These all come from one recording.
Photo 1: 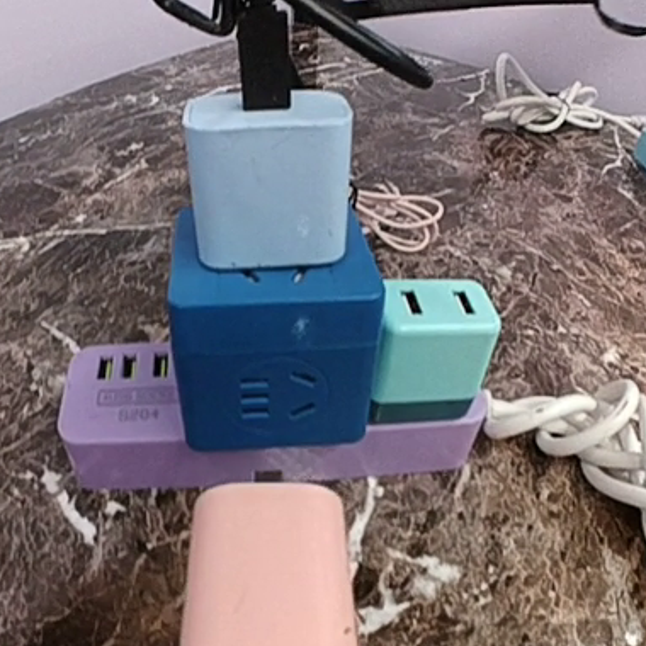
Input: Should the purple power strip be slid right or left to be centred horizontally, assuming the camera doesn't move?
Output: Right.
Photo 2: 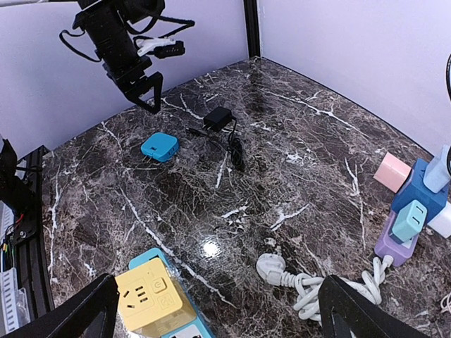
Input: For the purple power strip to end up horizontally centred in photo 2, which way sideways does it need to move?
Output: Left.
